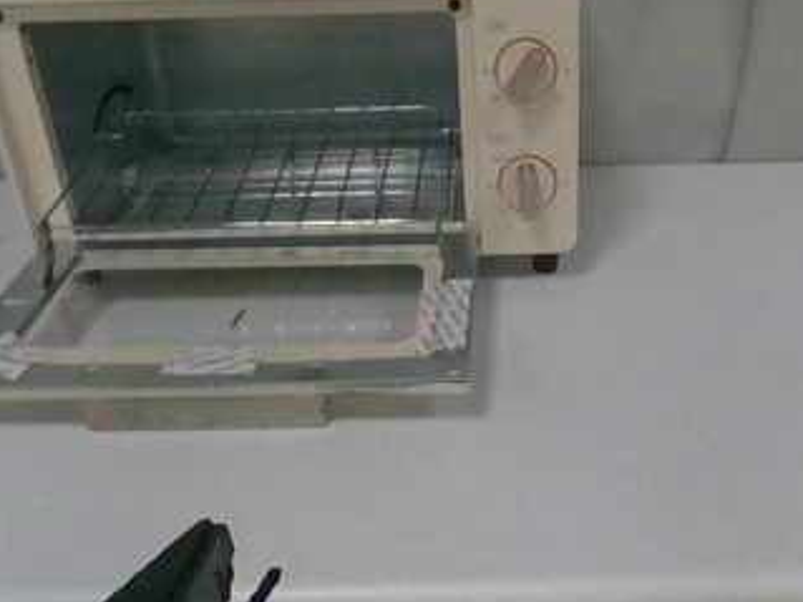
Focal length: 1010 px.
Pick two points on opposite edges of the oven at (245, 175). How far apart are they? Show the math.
Actual span ≈ 35.5 cm
Edges: (8, 175), (575, 175)
Apparent span = 575 - 8 = 567 px
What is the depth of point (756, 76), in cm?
74.4
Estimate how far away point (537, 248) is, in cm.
66.3
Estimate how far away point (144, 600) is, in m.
0.085
